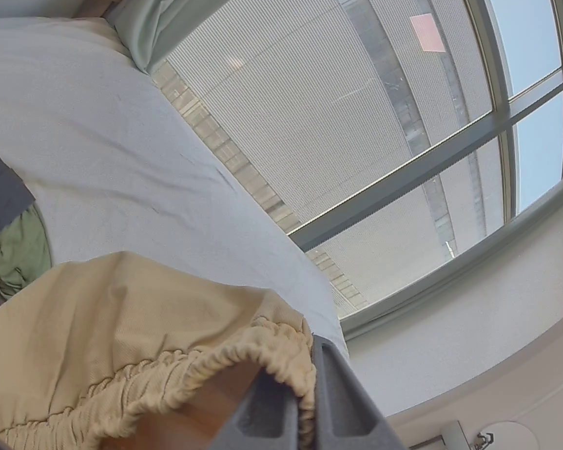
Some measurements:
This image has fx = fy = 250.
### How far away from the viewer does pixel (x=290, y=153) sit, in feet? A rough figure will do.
4 feet.

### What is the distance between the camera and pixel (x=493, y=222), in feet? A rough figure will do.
6 feet.

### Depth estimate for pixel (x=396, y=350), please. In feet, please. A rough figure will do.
6 feet.

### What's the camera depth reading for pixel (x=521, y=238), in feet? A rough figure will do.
5 feet.

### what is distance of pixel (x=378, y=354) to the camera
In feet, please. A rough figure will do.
6 feet.

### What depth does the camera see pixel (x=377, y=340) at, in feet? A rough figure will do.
6 feet.

